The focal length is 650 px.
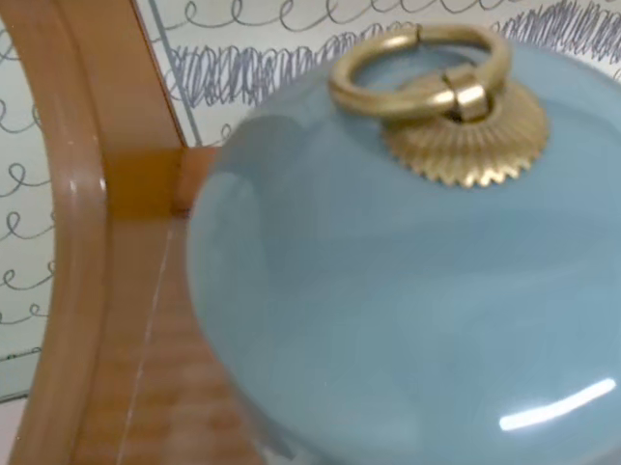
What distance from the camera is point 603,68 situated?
0.307m

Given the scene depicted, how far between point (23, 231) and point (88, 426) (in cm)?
20.3

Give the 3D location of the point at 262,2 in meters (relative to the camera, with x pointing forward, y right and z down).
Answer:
(0.269, -0.015, -0.083)

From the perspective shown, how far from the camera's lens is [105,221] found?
164mm

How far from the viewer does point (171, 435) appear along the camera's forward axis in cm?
16.4

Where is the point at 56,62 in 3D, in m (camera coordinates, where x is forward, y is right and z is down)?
(0.153, -0.046, -0.032)

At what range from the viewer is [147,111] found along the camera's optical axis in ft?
0.614

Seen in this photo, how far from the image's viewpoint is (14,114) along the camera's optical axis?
0.964 feet

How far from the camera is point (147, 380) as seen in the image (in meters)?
0.173

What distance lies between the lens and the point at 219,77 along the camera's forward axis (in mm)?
291

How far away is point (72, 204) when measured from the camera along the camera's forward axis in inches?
6.44

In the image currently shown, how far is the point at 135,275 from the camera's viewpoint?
0.583ft

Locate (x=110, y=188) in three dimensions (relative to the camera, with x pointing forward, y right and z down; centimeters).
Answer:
(16.7, -4.0, -0.9)
